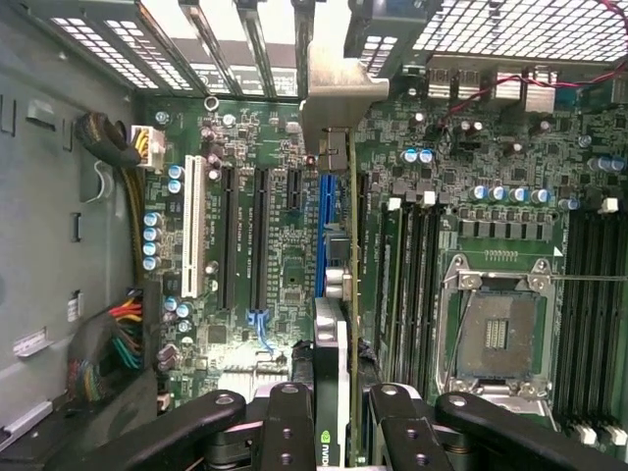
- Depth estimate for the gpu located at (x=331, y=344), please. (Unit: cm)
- About 13.4 centimeters from the camera.
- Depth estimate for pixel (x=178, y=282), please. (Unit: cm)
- About 24.3 centimeters from the camera.
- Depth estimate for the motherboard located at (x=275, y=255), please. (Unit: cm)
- About 24.8 centimeters from the camera.
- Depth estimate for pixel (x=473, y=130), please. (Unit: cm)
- About 23.8 centimeters from the camera.
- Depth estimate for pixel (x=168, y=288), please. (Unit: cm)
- About 24.2 centimeters from the camera.
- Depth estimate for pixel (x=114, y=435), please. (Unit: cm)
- About 17.9 centimeters from the camera.
